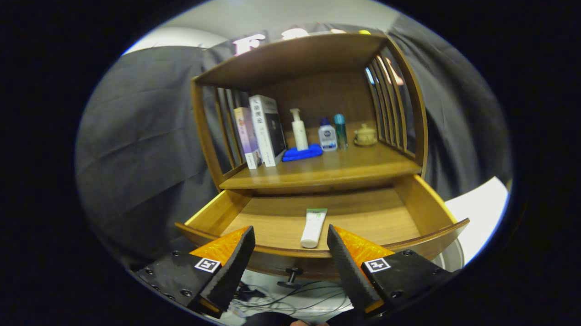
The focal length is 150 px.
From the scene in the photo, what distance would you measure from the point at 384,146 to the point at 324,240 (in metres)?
0.410

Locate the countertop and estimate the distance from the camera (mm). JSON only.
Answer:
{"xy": [346, 170], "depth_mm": 330}

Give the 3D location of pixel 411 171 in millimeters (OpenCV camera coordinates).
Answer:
(255, 17, 243)

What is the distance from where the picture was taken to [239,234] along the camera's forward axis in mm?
118

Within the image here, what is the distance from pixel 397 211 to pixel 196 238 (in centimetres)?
43.5

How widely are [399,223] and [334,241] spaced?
0.234 meters

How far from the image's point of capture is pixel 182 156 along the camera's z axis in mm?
785

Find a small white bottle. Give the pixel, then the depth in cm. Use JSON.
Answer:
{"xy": [327, 134], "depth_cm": 50.5}

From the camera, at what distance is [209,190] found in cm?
87.5

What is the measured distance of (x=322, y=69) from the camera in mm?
470

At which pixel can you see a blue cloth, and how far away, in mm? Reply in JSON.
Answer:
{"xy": [302, 153], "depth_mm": 498}

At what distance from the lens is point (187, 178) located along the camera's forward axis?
79.0 centimetres

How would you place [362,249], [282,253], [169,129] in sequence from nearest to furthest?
[362,249]
[282,253]
[169,129]

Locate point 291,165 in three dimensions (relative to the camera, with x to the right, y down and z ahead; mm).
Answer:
(3, 7, 461)

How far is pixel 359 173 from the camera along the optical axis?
0.293m

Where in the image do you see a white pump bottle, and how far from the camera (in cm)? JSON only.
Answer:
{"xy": [299, 129], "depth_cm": 53.5}

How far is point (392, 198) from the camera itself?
1.052 ft

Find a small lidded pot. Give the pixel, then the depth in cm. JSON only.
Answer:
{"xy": [365, 134], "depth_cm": 47.5}

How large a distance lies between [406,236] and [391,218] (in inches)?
2.83

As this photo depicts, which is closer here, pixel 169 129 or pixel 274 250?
pixel 274 250

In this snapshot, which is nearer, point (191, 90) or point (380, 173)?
point (380, 173)

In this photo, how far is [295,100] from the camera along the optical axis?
23.63 inches
